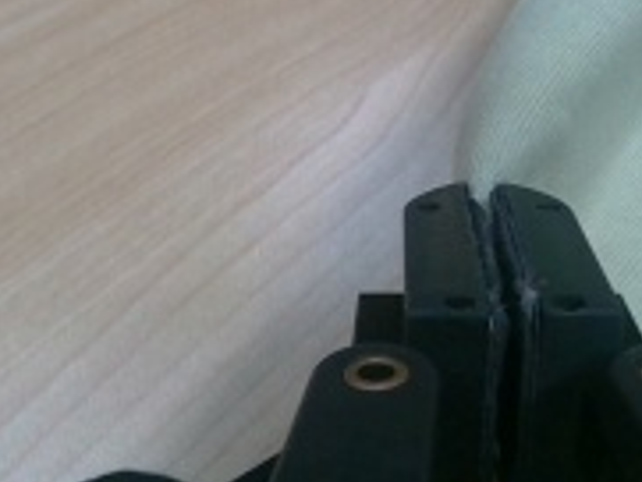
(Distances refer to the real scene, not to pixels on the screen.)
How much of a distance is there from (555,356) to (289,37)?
0.146 m

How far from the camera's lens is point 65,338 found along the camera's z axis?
6.47 inches

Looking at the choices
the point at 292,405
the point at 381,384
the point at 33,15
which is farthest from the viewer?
the point at 33,15

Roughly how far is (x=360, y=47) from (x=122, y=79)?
6.1cm

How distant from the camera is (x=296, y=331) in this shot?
6.45 inches

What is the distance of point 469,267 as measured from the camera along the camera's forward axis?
9.2 cm

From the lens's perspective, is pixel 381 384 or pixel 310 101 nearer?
pixel 381 384

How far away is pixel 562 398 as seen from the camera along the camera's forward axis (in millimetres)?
80

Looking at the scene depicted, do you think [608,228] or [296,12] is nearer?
[608,228]

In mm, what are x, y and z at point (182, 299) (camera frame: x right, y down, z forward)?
(-29, 12, 168)

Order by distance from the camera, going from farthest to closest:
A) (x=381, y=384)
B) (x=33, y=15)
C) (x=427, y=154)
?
1. (x=33, y=15)
2. (x=427, y=154)
3. (x=381, y=384)

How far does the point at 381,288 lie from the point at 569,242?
7.6 cm

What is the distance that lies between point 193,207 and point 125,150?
2.3 cm

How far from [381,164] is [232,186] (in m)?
0.035

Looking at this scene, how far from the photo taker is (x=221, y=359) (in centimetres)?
16.1

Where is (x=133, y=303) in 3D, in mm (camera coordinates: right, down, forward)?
(-39, 13, 168)

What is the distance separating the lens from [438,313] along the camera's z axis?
8.2 cm

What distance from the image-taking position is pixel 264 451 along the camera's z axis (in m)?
0.151

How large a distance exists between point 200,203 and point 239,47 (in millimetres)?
48

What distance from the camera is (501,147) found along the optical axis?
0.149 metres

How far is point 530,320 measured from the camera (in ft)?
0.264

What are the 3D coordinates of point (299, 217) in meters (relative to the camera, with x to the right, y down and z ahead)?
(-0.004, -0.005, 0.177)

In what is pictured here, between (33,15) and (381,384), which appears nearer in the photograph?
(381,384)
